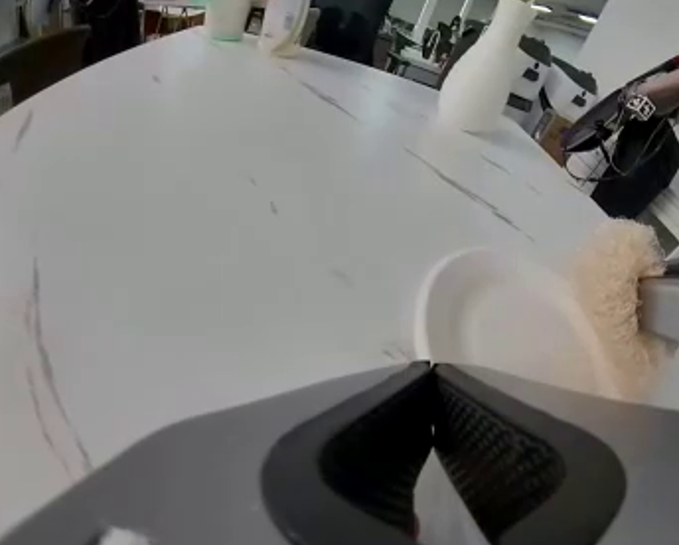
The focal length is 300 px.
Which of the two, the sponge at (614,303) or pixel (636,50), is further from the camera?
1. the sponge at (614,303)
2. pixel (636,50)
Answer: 2. pixel (636,50)
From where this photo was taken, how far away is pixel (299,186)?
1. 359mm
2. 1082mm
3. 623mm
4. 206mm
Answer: 4. 206mm
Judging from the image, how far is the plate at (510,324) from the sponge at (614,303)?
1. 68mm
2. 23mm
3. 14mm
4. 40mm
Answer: 1. 68mm
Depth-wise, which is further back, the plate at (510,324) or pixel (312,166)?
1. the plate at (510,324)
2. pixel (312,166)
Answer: 2. pixel (312,166)
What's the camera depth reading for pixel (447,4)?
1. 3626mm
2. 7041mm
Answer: 1. 3626mm
